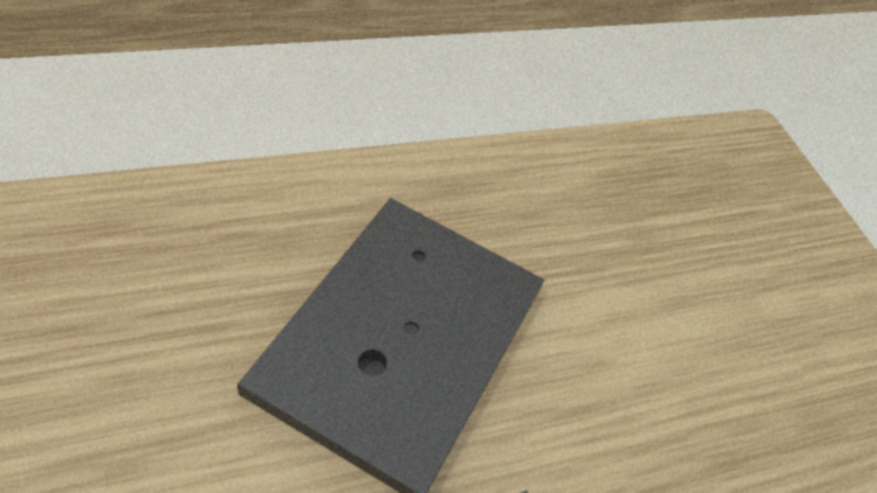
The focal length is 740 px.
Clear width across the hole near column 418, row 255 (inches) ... 0.4 in
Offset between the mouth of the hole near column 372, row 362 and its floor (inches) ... 0.5 in
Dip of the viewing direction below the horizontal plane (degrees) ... 52 deg
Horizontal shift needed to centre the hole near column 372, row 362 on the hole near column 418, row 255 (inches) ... 3.3 in
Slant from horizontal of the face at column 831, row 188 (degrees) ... 1 deg
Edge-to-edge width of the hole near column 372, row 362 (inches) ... 0.7 in
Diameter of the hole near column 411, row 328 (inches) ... 0.4 in
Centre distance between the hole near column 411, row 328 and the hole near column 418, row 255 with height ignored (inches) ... 2.2 in
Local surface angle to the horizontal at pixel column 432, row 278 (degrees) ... 0 deg
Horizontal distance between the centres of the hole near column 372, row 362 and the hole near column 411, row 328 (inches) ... 1.3 in
